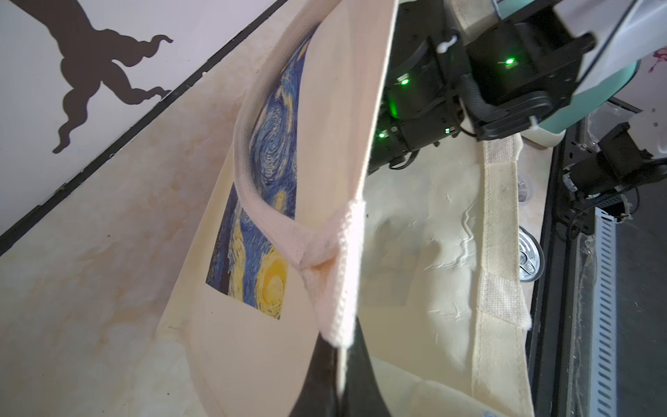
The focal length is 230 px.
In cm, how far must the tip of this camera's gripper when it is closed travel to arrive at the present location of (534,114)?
21.8

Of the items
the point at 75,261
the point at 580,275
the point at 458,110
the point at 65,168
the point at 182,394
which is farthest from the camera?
the point at 580,275

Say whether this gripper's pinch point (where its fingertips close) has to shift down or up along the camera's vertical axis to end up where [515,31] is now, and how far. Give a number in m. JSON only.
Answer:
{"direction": "up", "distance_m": 0.171}

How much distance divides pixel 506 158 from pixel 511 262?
0.378 ft

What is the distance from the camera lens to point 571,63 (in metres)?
0.164

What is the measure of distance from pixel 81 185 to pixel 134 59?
213 mm

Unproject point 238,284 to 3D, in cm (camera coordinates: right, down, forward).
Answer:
(-8.5, 6.9, 20.5)

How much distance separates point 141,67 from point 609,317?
0.874 meters

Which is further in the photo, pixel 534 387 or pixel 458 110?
pixel 534 387

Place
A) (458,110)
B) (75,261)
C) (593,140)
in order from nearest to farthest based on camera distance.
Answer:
(458,110) < (75,261) < (593,140)

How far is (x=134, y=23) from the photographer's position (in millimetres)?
379

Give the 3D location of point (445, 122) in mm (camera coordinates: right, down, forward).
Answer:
(103, -68, 217)

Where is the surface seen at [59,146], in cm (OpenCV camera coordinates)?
(-41.8, -7.6, 35.2)

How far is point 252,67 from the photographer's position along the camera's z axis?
1.615 feet

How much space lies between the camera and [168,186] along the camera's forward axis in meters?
0.375

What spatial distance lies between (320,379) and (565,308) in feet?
1.613

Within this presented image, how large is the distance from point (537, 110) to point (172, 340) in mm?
450

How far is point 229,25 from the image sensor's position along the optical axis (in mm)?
530

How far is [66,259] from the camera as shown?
31.9 cm

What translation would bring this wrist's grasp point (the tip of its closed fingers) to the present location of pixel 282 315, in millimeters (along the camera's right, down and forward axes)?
(-37, 25, 68)

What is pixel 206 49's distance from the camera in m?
0.501

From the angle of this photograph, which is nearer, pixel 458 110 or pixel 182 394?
pixel 458 110

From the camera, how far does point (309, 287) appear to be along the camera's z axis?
0.279ft

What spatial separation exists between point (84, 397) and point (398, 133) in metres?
0.450

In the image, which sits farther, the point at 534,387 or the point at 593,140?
the point at 593,140

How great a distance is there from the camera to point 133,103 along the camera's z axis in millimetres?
417

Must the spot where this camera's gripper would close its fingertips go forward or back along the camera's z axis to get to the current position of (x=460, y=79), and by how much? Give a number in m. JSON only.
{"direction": "forward", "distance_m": 0.089}
